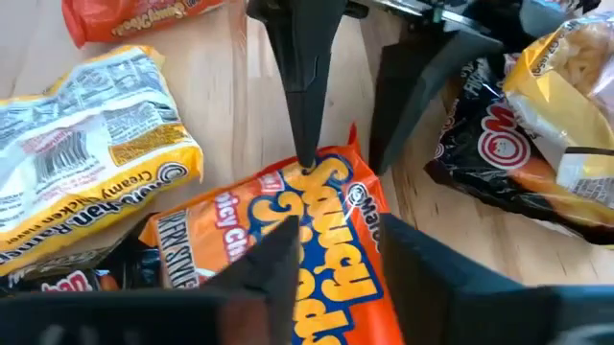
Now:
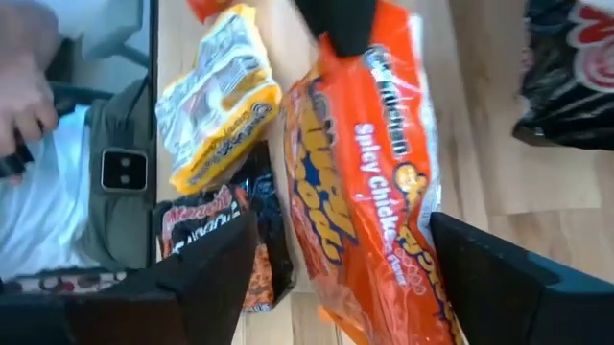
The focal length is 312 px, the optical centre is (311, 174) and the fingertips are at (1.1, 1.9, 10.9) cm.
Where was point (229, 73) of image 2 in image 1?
[131, 117]
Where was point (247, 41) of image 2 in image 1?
[160, 88]
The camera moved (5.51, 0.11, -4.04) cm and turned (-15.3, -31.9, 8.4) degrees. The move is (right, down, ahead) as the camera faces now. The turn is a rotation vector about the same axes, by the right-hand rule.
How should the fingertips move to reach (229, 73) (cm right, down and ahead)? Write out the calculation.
Match in image 1: (131, 117)
Lens distortion: small
Corrected for the turn = (131, 117) rotated by (15.3, 31.9, -8.4) degrees = (305, 52)
Shift in x = 305 - 229 = 76 px
Pixels from centre = 305 - 311 = -6 px
Depth = (focal length · move right - pixels from centre · move ahead) / shift = (312 · 5.51 - (-6) · (-4.04)) / 76 = (1719.12 - 24.24) / 76 = 1694.88 / 76 = 22.3 cm
Right of the camera = (x - centre x) · depth / focal length = (229 - 311) · 22.3 / 312 = -5.9 cm
Down from the camera = (y - centre y) · depth / focal length = (73 - 174) · 22.3 / 312 = -7.2 cm
Offset = (right, down, depth) - fingertips = (-5.9, -7.2, 22.3) - (1.1, 1.9, 10.9) = (-7.0, -9.1, 11.4) cm
Between the fingers? no
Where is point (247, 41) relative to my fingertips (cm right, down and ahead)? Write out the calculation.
Match in image 1: (160, 88)
Lens distortion: small
Corrected for the turn = (160, 88) rotated by (15.3, 31.9, -8.4) degrees = (322, 15)
Shift in x = 322 - 247 = 75 px
Pixels from centre = 322 - 311 = 11 px
Depth = (focal length · move right - pixels from centre · move ahead) / shift = (312 · 5.51 - 11 · (-4.04)) / 75 = (1719.12 - (-44.44)) / 75 = 1763.56 / 75 = 23.5 cm
Right of the camera = (x - centre x) · depth / focal length = (247 - 311) · 23.5 / 312 = -4.8 cm
Down from the camera = (y - centre y) · depth / focal length = (41 - 174) · 23.5 / 312 = -10.0 cm
Offset = (right, down, depth) - fingertips = (-4.8, -10.0, 23.5) - (1.1, 1.9, 10.9) = (-5.9, -11.9, 12.6) cm
Between the fingers? no
